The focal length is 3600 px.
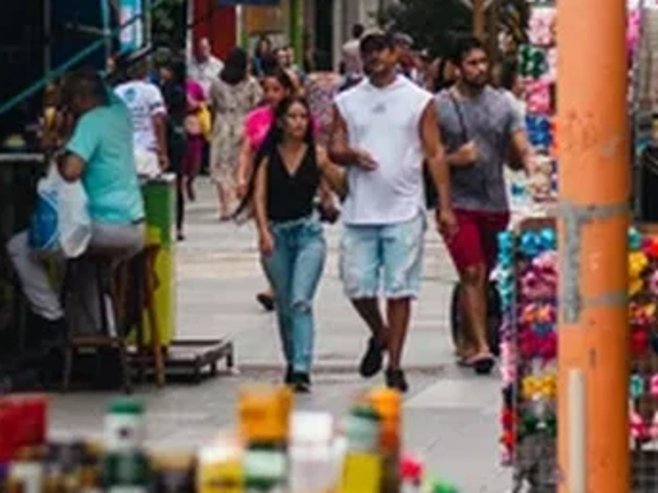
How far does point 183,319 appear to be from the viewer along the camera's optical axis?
24251mm

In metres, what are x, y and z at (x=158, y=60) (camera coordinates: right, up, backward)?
(-1.83, 1.99, -38.52)

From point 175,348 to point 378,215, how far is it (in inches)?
83.8

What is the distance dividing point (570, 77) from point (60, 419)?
939 centimetres

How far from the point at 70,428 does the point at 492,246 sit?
349 centimetres

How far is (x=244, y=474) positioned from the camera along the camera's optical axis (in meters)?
4.68

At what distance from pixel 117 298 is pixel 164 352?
42cm

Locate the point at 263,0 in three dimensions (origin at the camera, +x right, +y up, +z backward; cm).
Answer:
(-36, 136, -1992)

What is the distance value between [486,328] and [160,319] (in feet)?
6.30

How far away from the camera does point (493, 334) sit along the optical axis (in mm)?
20463

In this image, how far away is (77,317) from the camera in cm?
1902

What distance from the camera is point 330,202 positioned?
21.3 metres

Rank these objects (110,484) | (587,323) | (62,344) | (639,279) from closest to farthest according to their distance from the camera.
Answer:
(110,484)
(587,323)
(639,279)
(62,344)

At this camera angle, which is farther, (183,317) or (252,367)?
(183,317)

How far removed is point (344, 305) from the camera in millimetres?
25029

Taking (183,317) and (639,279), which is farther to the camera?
(183,317)

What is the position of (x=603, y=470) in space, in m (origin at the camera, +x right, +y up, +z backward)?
(0.66, -0.54, -8.67)

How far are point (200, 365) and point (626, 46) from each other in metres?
11.0

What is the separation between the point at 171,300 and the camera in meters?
20.0

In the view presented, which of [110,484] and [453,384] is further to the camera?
[453,384]

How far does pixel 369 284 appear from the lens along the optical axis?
60.6 ft

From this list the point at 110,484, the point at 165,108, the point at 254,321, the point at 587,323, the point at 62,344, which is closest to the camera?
the point at 110,484

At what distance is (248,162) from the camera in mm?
20724
